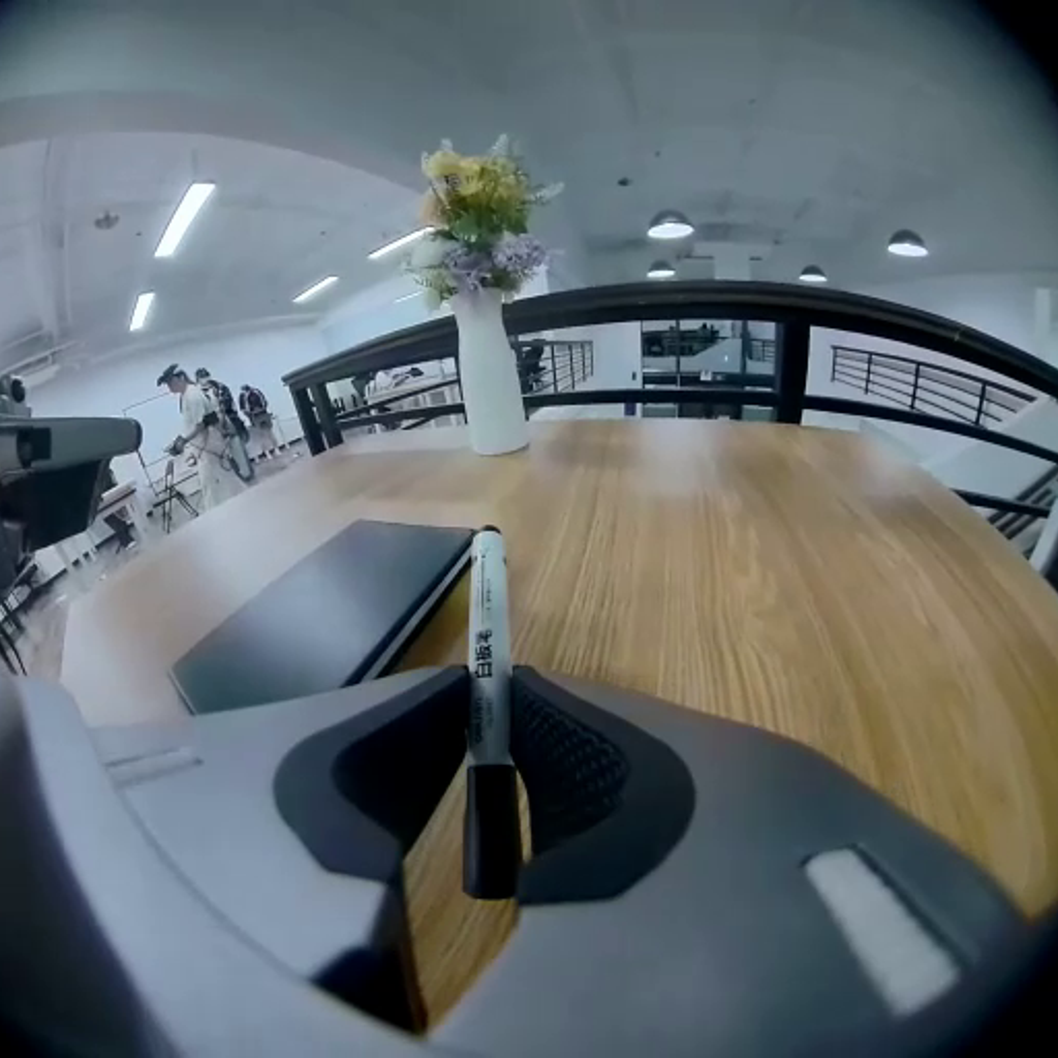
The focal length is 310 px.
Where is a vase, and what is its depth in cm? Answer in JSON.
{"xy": [486, 362], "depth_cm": 41.9}
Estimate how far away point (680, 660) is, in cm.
13.7
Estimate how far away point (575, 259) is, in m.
3.912
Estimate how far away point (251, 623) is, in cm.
18.4
